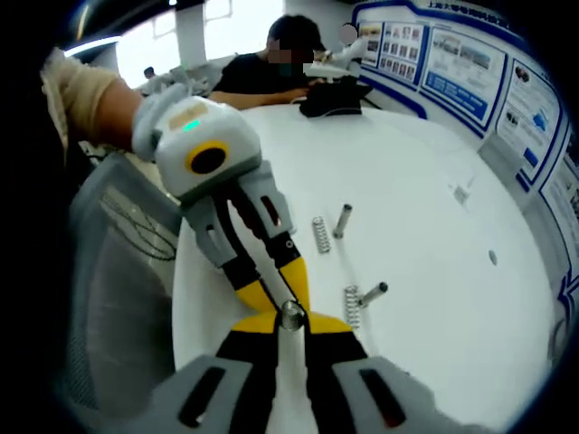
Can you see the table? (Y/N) Y
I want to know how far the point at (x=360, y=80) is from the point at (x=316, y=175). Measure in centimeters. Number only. 429
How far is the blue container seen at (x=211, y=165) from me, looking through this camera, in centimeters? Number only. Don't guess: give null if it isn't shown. null
